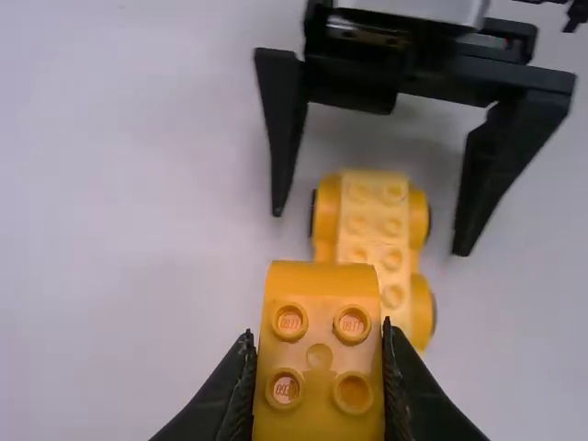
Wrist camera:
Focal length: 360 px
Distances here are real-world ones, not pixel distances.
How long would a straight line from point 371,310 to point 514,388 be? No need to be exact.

13 cm

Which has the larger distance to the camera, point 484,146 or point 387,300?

point 484,146

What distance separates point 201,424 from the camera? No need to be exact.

6 cm

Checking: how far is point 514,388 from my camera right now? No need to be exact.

17 cm

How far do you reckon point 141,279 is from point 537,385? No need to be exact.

20 cm

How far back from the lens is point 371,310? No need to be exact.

9 cm

